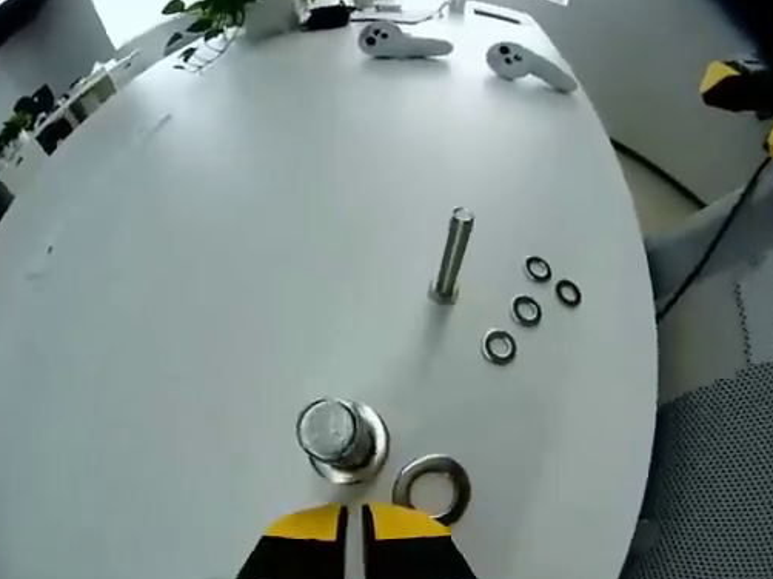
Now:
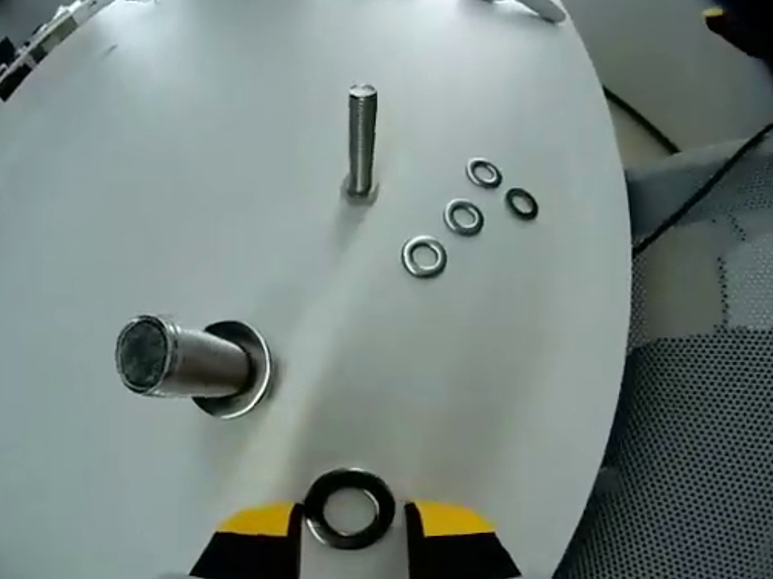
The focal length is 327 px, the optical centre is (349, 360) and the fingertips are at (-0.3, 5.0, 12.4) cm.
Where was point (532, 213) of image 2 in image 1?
[576, 300]
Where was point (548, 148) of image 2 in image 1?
[582, 236]
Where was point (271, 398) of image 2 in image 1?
[383, 465]
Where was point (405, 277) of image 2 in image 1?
[486, 365]
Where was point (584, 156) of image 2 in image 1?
[610, 237]
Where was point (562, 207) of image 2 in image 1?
[599, 292]
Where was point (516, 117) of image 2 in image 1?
[553, 209]
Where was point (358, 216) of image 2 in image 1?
[444, 313]
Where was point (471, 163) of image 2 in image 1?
[526, 260]
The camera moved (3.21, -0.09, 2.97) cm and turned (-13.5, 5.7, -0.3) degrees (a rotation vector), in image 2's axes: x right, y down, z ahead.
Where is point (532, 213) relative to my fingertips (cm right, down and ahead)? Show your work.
In image 1: (576, 300)
Lens distortion: too large to triangulate
Depth ≈ 13.5 cm
Right of the camera ≈ 9.3 cm
Down from the camera ≈ -7.5 cm
From the fingertips = (right, down, depth) - fingertips = (9.3, -7.5, 13.5) - (-0.3, 5.0, 12.4) = (9.6, -12.5, 1.1) cm
Between the fingers? no
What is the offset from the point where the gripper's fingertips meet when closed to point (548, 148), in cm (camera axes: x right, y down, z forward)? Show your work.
In image 1: (582, 236)
Lens distortion: too large to triangulate
Depth ≈ 14.2 cm
Right of the camera ≈ 12.4 cm
Down from the camera ≈ -13.2 cm
From the fingertips = (right, down, depth) - fingertips = (12.4, -13.2, 14.2) - (-0.3, 5.0, 12.4) = (12.7, -18.2, 1.8) cm
Between the fingers? no
